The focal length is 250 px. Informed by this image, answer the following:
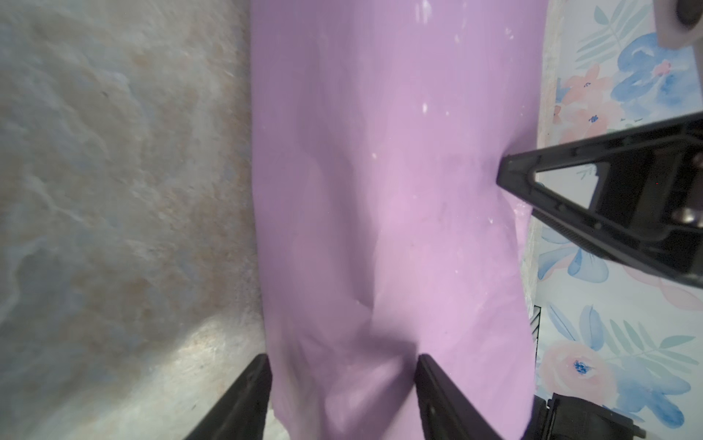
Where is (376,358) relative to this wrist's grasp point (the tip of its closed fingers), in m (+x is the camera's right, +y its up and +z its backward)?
(0.012, 0.008, 0.009)

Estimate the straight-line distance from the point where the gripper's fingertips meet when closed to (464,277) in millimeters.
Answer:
61

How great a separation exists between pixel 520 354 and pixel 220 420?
157 mm

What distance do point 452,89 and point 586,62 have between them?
27.00 inches

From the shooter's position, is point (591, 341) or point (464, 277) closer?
point (464, 277)

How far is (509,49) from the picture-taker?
0.105 metres

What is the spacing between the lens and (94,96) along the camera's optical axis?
8.5 centimetres

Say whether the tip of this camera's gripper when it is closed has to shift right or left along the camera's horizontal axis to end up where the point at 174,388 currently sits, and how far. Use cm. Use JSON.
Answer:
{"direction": "left", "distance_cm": 7.4}

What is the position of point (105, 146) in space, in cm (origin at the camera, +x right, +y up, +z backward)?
(-8.6, 2.6, -8.8)

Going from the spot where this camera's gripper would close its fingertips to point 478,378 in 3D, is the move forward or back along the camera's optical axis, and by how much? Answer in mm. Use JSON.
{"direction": "forward", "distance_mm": 26}

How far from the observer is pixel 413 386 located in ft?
0.310

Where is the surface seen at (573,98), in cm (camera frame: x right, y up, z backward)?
(48.5, 25.3, -52.4)

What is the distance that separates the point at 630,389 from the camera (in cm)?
49.3

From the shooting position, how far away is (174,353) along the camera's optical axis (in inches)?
4.20

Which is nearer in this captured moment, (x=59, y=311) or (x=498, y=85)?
(x=59, y=311)

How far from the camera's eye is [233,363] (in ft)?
0.407

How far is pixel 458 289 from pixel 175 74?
0.464ft

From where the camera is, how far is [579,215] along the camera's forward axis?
0.120 metres

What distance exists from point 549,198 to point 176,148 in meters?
0.174

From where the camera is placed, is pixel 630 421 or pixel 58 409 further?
pixel 630 421

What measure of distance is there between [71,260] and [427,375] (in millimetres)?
126

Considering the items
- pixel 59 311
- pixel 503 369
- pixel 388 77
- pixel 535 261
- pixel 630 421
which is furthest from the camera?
pixel 535 261

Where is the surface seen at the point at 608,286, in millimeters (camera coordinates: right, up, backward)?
(538, -116, -503)

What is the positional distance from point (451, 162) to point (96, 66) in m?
0.126

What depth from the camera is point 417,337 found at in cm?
9.1

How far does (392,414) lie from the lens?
0.087 metres

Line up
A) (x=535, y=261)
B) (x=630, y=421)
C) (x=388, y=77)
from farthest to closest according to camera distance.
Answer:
(x=535, y=261) → (x=630, y=421) → (x=388, y=77)
